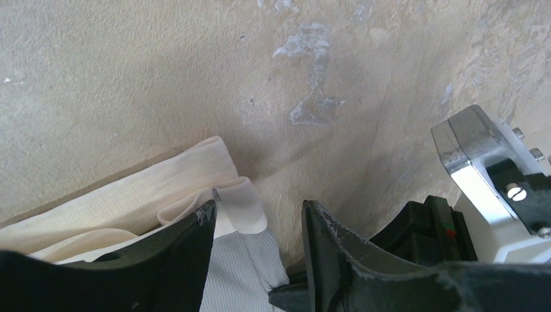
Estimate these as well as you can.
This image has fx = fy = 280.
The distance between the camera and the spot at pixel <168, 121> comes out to 136 millimetres.
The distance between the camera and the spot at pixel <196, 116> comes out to 140 millimetres.
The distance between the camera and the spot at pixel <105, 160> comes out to 131 millimetres.
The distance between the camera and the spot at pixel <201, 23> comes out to 125 millimetres.
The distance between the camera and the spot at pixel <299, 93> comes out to 158 millimetres.
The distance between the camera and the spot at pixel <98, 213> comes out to 138 millimetres.
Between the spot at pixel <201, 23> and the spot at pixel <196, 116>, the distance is 43 millimetres.
